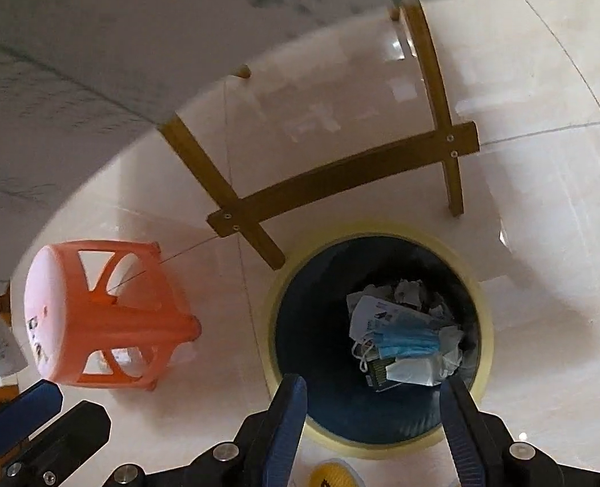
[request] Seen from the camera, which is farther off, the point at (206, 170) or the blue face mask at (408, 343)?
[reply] the point at (206, 170)
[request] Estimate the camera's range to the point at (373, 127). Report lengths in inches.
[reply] 28.9 in
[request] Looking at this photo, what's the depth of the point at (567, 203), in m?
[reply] 0.513 m
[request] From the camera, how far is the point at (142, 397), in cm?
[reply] 83.0 cm
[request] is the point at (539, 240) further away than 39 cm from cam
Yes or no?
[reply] yes
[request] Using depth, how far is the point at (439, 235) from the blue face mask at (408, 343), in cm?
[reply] 24.6 cm
